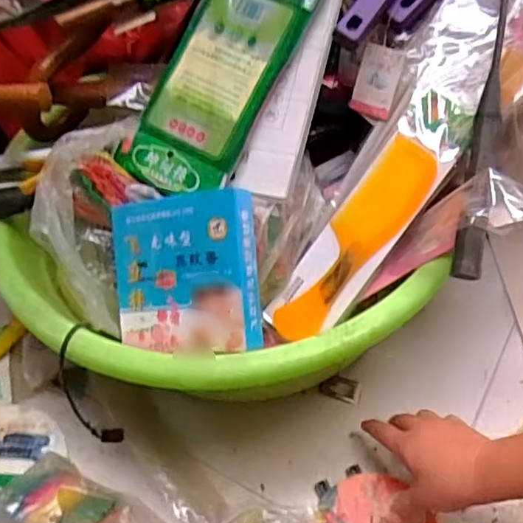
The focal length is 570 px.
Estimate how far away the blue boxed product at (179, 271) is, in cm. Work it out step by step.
Opposite edges: (187, 193), (187, 353)
Real size ≈ 13.8 cm
Size in pixels = 353 − 193 = 160 px
Depth = focal length × real size / size in pixels = 570 × 13.8 / 160 = 49.2 cm
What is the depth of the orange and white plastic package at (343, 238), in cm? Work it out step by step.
Opposite edges: (423, 144), (285, 342)
Real size ≈ 21.8 cm
Size in pixels = √((423 − 285)² + (342 − 144)²) = 241 px
Depth = focal length × real size / size in pixels = 570 × 21.8 / 241 = 51.6 cm
